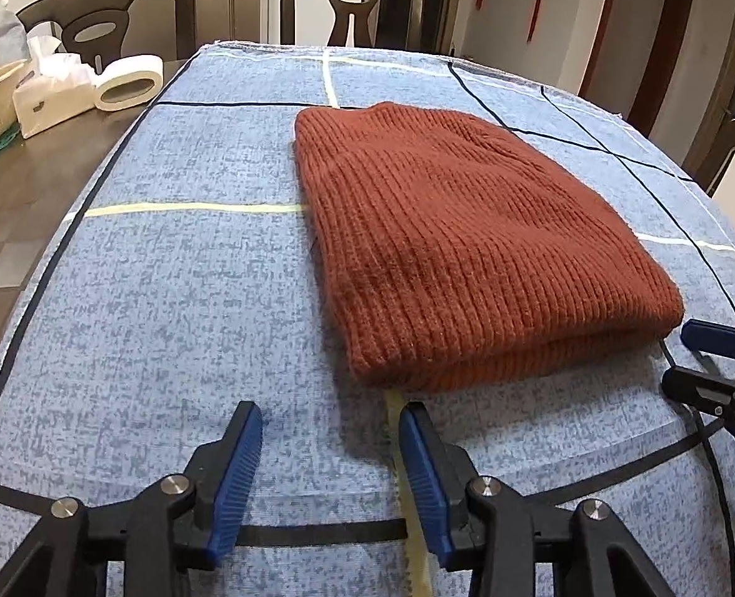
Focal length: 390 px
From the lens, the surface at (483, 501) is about 7.3 cm away.
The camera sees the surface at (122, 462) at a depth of 9.7 cm.
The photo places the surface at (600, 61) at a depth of 204.3 cm.
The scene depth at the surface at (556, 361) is 14.2 cm.
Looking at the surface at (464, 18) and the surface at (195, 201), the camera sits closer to the surface at (195, 201).
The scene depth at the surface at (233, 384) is 12.5 cm.
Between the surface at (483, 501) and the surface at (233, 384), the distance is 9.0 cm.
